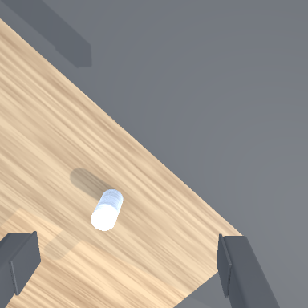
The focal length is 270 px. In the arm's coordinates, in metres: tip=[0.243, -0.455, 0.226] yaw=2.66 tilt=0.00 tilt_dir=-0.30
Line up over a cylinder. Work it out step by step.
Cylinder: pixel (107, 210)
Where the gripper would land: (149, 156)
Gap right in the picture ≈ -0.036 m
Gap up in the picture ≈ -0.039 m
Picture right, in the arm's axes = (cos(yaw), sin(yaw)) = (cos(2.66), sin(2.66)) = (-0.886, 0.463)
Picture up, in the arm's axes = (-sin(yaw), cos(yaw)) = (-0.463, -0.886)
Move = gap right · picture right + gap up · picture up = -0.036 · (-0.886, 0.463) + (-0.039) · (-0.463, -0.886) = (0.050, 0.018) m
New position = tip + move = (0.243, -0.455) + (0.050, 0.018) = (0.293, -0.437) m
Length of the move = √(0.050² + 0.018²) = 0.053 m
Lined up already (within 0.02 m)? 0.053 ≥ 0.02, so no
